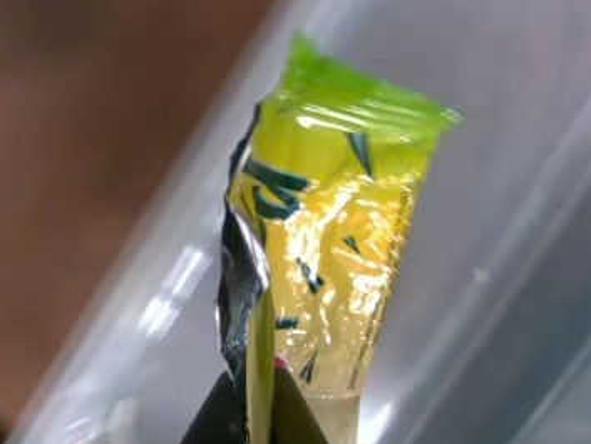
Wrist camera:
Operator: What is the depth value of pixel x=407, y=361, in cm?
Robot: About 24.0cm.
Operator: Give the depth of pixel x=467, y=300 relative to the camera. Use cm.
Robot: That's 23.8cm.
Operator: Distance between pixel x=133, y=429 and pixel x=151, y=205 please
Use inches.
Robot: Estimated: 4.0in.
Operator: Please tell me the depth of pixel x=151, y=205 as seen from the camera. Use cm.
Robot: It's roughly 23.3cm from the lens.
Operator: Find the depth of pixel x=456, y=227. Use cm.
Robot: The camera is 23.6cm from pixel x=456, y=227.
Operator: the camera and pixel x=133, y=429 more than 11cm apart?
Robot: yes
